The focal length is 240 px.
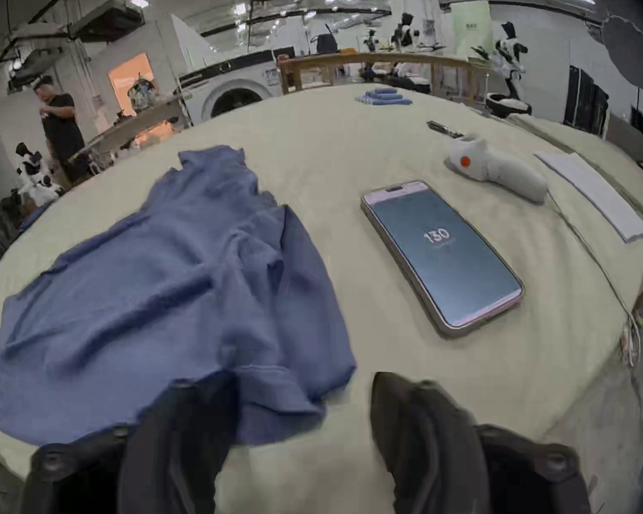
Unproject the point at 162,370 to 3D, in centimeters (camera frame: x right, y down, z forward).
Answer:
(-13.0, 9.3, 15.4)

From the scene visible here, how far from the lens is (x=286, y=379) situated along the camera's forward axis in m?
0.134

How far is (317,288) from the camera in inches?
6.73

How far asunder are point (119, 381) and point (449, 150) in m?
0.454

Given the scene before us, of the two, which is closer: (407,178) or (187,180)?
(407,178)

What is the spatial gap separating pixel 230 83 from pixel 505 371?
64.98 inches

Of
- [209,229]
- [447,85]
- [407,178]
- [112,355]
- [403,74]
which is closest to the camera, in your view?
[112,355]

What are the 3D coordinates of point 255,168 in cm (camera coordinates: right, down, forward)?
(-9.6, -13.2, 33.2)

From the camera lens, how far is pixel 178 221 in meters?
0.236

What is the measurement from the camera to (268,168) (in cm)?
32.2

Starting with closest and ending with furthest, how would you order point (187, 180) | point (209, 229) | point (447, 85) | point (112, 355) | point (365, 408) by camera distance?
point (365, 408) → point (112, 355) → point (209, 229) → point (187, 180) → point (447, 85)

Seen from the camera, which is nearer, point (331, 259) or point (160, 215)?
point (331, 259)

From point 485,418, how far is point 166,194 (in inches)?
17.06

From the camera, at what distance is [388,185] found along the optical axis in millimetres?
247

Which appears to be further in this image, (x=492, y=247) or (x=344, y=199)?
(x=344, y=199)

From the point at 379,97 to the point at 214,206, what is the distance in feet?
1.876

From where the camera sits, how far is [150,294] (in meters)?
0.199

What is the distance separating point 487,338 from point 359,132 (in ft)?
1.229

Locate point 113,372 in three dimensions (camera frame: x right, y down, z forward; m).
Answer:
(-0.158, 0.088, 0.122)

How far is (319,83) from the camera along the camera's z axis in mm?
2178

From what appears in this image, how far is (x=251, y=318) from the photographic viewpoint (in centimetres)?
16.5

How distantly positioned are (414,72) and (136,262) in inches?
197.75

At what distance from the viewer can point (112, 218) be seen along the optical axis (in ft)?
1.062
